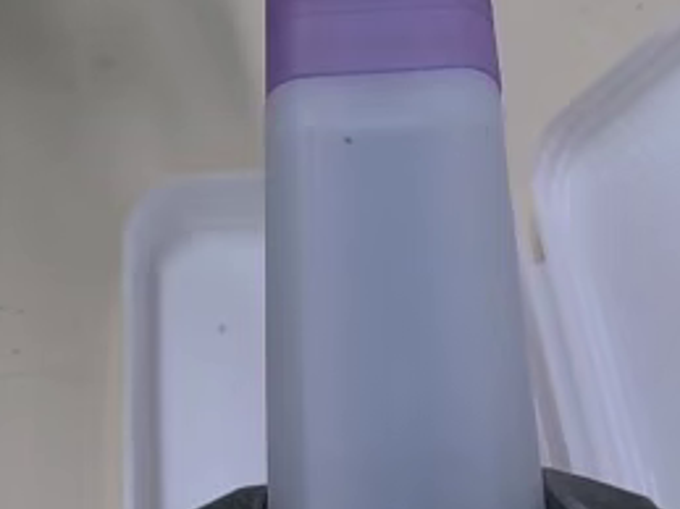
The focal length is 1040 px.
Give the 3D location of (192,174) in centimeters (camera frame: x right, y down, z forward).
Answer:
(-3.4, -1.8, 24.6)

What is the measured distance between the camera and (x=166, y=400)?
0.208 m

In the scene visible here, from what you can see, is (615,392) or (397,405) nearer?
(397,405)

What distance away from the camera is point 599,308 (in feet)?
0.674

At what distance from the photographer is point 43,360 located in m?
0.215

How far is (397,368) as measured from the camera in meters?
0.092

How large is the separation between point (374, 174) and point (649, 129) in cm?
12.2

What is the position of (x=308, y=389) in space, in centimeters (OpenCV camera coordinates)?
(-0.3, 1.2, 9.2)

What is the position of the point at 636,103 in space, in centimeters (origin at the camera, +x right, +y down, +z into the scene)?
(5.9, -2.9, 21.3)

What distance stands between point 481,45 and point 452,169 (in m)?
0.015

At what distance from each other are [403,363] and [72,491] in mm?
125

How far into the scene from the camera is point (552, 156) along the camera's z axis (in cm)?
22.5

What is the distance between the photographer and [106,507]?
196 mm

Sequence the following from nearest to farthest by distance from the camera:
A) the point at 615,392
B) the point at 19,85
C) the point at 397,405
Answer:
the point at 397,405, the point at 615,392, the point at 19,85

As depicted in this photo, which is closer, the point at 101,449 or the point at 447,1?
the point at 447,1

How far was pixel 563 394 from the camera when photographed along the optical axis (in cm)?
20.5

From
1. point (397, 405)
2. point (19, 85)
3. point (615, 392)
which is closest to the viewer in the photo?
point (397, 405)

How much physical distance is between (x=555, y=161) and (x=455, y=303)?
0.445 feet

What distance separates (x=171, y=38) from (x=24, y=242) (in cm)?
7.2

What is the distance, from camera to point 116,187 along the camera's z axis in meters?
0.243

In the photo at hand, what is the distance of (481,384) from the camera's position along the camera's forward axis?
0.091 meters
